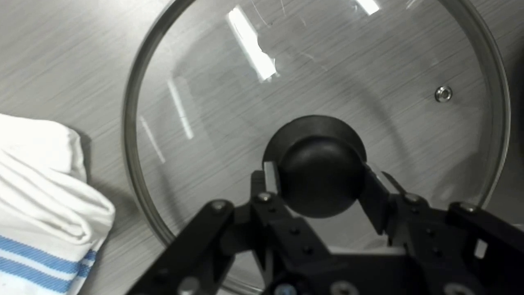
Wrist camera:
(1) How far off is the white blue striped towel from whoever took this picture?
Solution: 20.8 centimeters
